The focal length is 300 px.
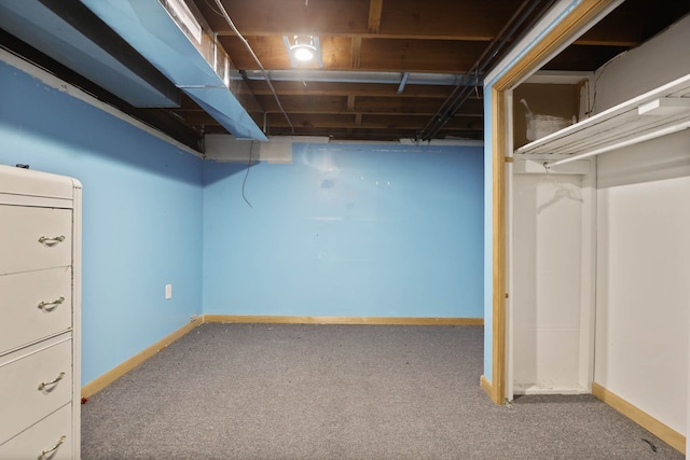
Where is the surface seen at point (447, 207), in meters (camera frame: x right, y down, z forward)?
(1.24, -0.27, 3.60)

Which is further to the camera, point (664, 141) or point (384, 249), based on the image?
point (384, 249)

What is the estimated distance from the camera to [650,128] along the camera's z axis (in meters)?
1.50

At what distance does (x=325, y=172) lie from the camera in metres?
3.60

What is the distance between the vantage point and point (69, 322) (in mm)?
1348

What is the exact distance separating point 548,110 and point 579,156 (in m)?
0.60

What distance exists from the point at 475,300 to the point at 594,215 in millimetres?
1814

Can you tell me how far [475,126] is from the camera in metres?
3.23

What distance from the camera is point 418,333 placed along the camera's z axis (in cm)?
328

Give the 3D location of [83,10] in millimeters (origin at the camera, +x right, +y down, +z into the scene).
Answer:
(-1233, -1037, 1411)

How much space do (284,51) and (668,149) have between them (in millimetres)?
2330

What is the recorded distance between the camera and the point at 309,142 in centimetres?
359

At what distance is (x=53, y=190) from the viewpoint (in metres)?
1.27

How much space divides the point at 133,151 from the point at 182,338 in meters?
1.85

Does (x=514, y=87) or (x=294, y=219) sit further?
(x=294, y=219)

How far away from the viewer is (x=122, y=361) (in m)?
2.29

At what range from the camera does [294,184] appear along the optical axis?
11.8 ft

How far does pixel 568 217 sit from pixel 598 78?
0.96 metres

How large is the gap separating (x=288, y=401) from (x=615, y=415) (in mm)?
2032

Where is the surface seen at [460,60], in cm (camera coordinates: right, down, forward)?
(79, -116, 204)

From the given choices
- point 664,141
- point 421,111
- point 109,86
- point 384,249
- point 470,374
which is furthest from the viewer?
point 384,249

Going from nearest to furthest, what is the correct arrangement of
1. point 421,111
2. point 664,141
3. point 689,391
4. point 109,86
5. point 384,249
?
point 689,391 → point 664,141 → point 109,86 → point 421,111 → point 384,249

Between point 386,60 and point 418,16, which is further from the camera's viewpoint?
point 386,60
